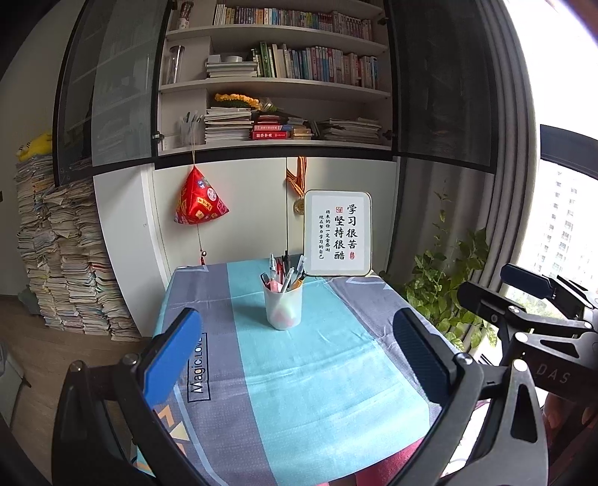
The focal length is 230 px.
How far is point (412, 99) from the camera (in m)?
0.79
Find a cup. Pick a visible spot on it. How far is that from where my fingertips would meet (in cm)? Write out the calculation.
Where the fingertips would meet: at (299, 303), depth ≈ 13.1 cm
Cup: at (283, 307), depth ≈ 42.1 cm
Ahead = object depth - fingertip depth = 42.1 - 13.1 = 29.0 cm
Right of the fingertips ≈ -3.2 cm
Down from the fingertips ≈ 8.5 cm
Total distance = sqrt(ahead^2 + right^2 + down^2) = sqrt(29.0^2 + (-3.2)^2 + 8.5^2) = 30.4 cm
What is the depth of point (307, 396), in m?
0.30
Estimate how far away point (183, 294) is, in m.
0.53
